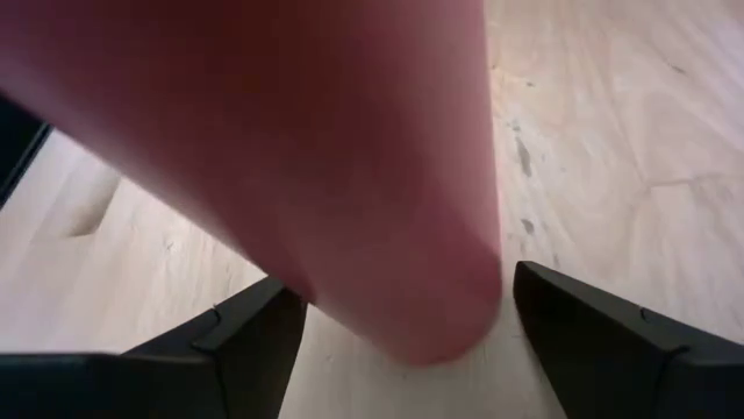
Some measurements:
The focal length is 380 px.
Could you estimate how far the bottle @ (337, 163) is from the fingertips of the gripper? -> 6.8 cm
